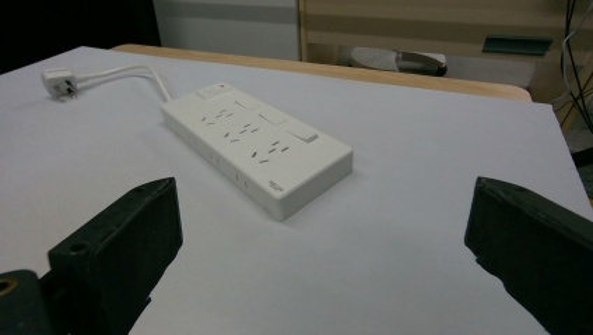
Tell me the distance between the surface at (x=459, y=161) and the surface at (x=255, y=39).
Answer:
59.5 inches.
Distance of the surface at (x=255, y=39) from the lens?
Answer:
62.4 inches.
What's the z-distance of the surface at (x=287, y=257) from the camera?
Answer:
8.1 inches.
I'd like the distance from the camera to the surface at (x=371, y=43).
Answer:
55.8 inches.
How far off is the surface at (x=459, y=161) from whoever took this picture?
Answer:
10.9 inches.
What's the camera's distance to the surface at (x=223, y=35)?
Answer:
64.6 inches.
Camera-to-surface at (x=325, y=170) range?
Answer:
9.5 inches.
